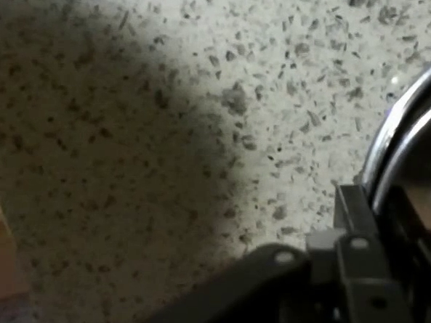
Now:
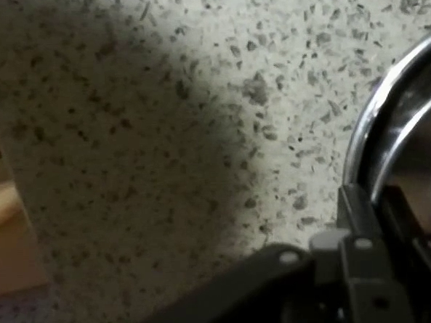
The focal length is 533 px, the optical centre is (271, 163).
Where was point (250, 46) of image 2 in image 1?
[229, 55]
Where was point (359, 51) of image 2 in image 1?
[338, 62]
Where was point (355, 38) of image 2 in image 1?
[333, 49]
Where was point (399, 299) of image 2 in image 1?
on the gripper
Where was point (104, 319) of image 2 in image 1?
out of view
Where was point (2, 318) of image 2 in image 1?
out of view
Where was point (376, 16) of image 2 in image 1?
[355, 27]
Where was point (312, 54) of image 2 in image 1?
[291, 65]
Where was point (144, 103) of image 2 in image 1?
[123, 112]
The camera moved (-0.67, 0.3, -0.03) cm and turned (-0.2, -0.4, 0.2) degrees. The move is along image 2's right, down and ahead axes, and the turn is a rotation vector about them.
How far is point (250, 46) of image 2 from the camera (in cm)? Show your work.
In image 1: (229, 55)
Lens distortion: small
Without the rotation = (229, 55) rotated by (0.2, 0.4, -0.2) degrees = (232, 53)
Disparity in x = 232 - 250 = -18 px
Pixels from centre = 232 - 271 = -39 px
Depth = (focal length × move right - pixels from centre × move ahead) / disparity = (533 × (-0.67) - (-39) × (-0.03)) / (-18) = (-357.11 - 1.17) / (-18) = -358.28 / (-18) = 19.9 cm
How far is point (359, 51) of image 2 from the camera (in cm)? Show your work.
In image 1: (338, 62)
Lens distortion: small
Without the rotation = (338, 62) rotated by (0.2, 0.4, -0.2) degrees = (341, 60)
Disparity in x = 341 - 359 = -18 px
Pixels from centre = 341 - 271 = 70 px
Depth = (focal length × move right - pixels from centre × move ahead) / disparity = (533 × (-0.67) - 70 × (-0.03)) / (-18) = (-357.11 - (-2.1)) / (-18) = -355.01 / (-18) = 19.7 cm
